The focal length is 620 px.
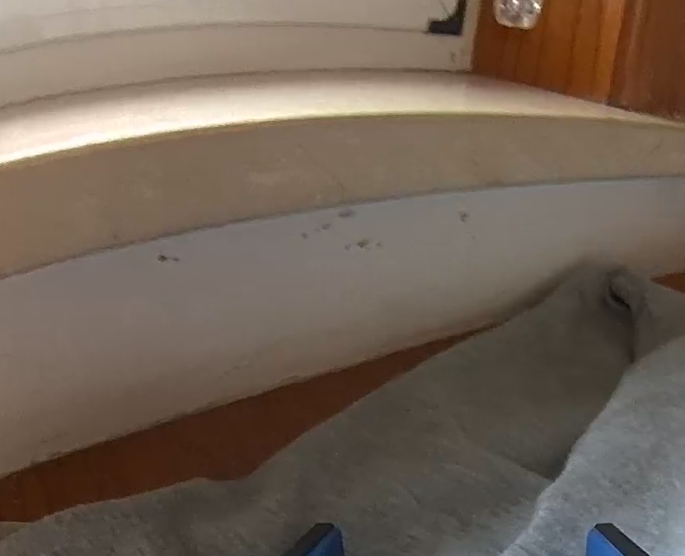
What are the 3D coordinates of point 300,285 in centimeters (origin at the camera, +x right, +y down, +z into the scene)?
(-1.6, 0.3, 23.4)

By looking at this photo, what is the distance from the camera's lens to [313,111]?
175 mm

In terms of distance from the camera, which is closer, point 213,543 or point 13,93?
point 213,543

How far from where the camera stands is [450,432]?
0.20 m

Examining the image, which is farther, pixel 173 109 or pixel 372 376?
pixel 372 376

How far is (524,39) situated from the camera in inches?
12.46

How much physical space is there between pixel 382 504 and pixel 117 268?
113 mm

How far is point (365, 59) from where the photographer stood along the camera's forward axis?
32.0cm

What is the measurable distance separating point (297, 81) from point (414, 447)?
0.16 m

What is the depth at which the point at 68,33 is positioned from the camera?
0.779 ft

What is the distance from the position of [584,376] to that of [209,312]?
14.8 centimetres

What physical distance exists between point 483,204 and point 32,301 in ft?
0.61

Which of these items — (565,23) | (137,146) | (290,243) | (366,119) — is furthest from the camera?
(565,23)

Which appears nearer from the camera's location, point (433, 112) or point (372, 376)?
point (433, 112)

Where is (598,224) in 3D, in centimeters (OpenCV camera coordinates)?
(13.9, -3.3, 31.8)

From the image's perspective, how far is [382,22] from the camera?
31.5 cm

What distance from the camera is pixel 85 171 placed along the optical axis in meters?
0.14

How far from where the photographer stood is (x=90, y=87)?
253 millimetres

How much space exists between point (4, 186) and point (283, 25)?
0.642 feet

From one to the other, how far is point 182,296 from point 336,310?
0.217 ft

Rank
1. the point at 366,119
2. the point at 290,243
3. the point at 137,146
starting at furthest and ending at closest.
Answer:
the point at 290,243
the point at 366,119
the point at 137,146

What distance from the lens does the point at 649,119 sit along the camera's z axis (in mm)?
254

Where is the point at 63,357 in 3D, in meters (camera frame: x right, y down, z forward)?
(-0.096, 0.022, 0.193)
